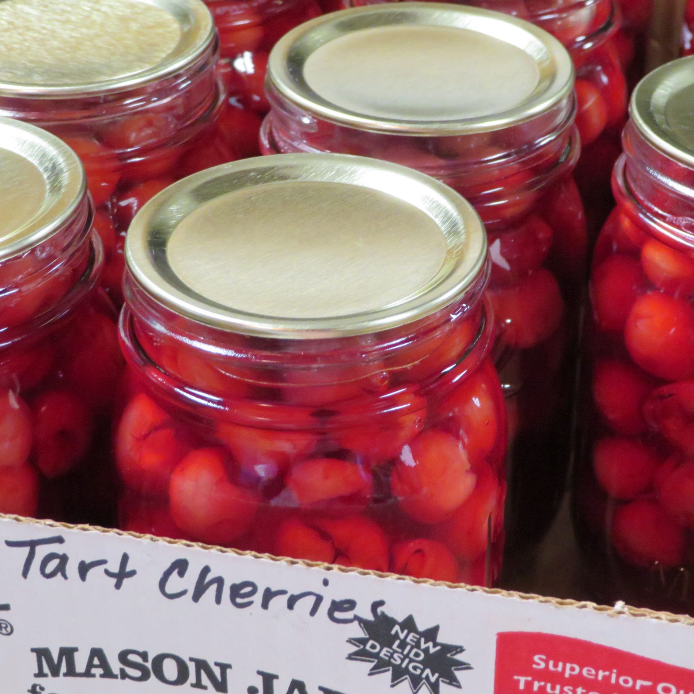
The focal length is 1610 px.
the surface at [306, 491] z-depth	300 millimeters
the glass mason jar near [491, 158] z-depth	342 millimeters
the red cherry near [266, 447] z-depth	299 millimeters
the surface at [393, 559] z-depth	310 millimeters
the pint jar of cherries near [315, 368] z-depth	290 millimeters
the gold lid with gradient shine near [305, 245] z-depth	314 millimeters
